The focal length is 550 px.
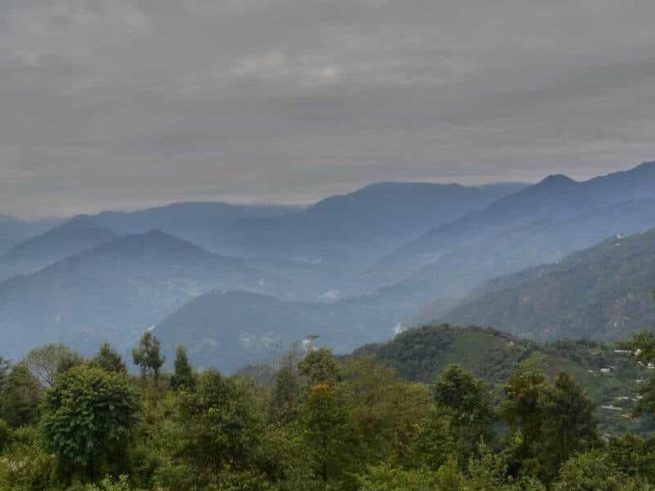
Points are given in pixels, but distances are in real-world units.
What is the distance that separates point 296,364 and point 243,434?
2578cm

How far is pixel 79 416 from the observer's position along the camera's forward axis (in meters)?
24.8

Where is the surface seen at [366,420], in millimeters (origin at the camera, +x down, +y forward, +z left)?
(8807, 27543, -1917)

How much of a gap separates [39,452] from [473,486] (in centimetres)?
2202

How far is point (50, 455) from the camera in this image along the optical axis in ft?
87.1

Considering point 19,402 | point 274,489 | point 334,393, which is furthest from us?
point 19,402

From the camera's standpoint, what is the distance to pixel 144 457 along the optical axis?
2789 centimetres

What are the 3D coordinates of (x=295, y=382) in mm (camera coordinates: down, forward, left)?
(10031, 39923, 2374)

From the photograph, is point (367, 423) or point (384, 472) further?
point (367, 423)

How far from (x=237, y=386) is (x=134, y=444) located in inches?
603

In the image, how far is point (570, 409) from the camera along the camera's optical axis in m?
33.6

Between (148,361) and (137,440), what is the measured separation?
29049mm

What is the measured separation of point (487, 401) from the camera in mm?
36689

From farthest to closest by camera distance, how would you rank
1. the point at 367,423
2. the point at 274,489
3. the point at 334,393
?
the point at 367,423 > the point at 334,393 > the point at 274,489

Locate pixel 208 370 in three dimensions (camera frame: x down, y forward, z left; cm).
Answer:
(379, 1643, 362)

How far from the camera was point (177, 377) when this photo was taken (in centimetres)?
5251

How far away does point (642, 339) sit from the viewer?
2594cm

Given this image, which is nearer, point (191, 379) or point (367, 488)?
point (367, 488)

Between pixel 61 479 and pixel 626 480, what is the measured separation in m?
25.4

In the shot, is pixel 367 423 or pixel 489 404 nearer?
pixel 367 423

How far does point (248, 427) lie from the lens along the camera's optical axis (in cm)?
1559

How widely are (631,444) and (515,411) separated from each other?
7.82 metres

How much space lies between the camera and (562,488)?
79.0 ft
